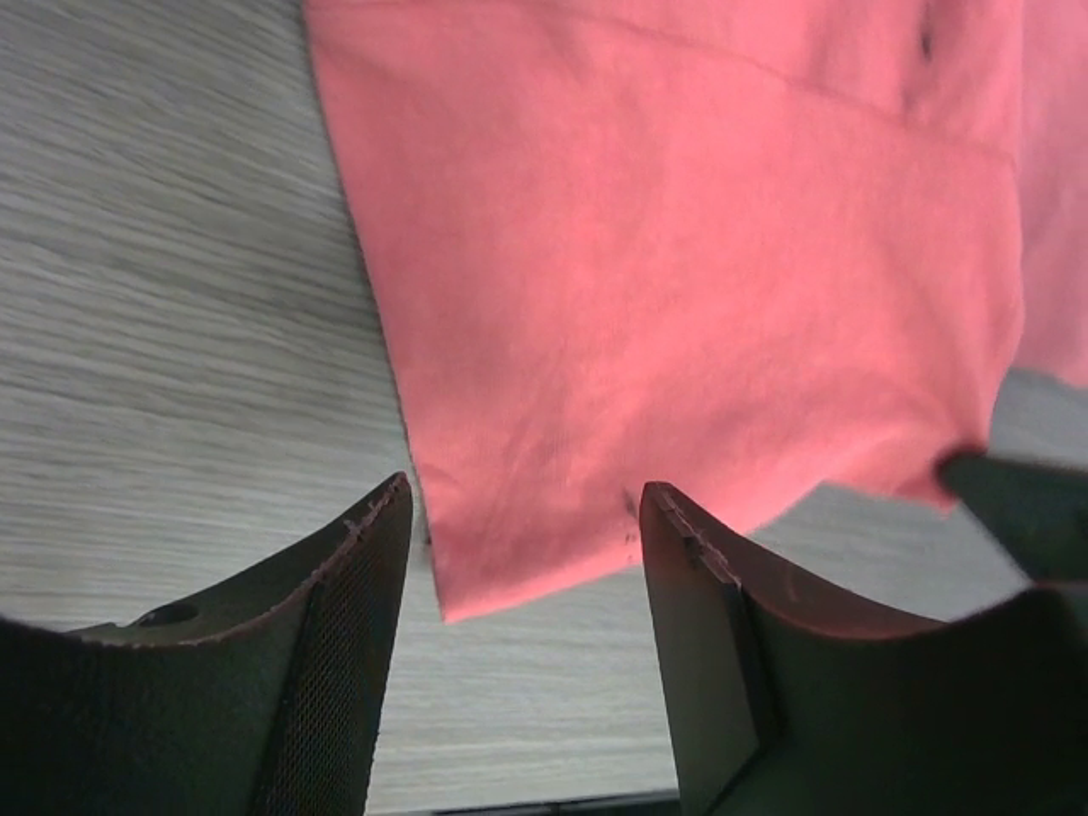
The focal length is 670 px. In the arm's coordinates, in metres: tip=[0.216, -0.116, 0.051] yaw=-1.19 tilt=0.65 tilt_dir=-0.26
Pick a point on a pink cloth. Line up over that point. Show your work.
Pink cloth: at (692, 245)
Where the gripper would land: (471, 430)
Offset right in the picture ~ 0.066 m
Offset up in the picture ~ 0.046 m
Picture right, in the arm's axes = (cos(yaw), sin(yaw)) = (cos(-1.19), sin(-1.19)) = (0.372, -0.928)
Picture up, in the arm's axes = (-sin(yaw), cos(yaw)) = (0.928, 0.372)
Move = offset right * picture right + offset up * picture up = 0.066 * (0.372, -0.928) + 0.046 * (0.928, 0.372) = (0.067, -0.044) m
Goal = tip + move = (0.216, -0.116) + (0.067, -0.044) = (0.283, -0.160) m
Distance to move = sqrt(0.067**2 + (-0.044)**2) = 0.080 m
Lined up before the move (within 0.02 m)? 0.080 >= 0.02, so no
